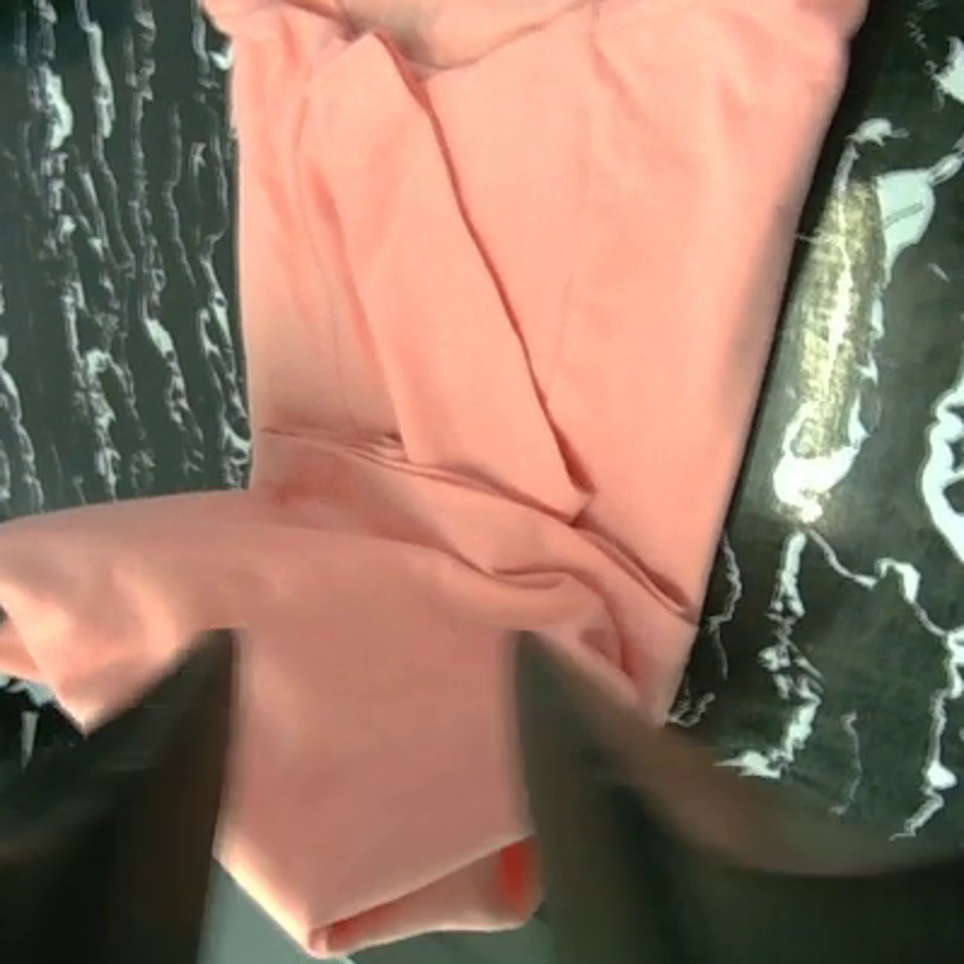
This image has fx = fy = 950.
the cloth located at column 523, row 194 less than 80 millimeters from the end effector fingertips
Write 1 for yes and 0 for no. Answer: 0
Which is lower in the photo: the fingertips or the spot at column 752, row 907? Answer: the spot at column 752, row 907
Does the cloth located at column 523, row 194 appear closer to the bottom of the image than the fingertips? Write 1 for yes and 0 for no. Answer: 0
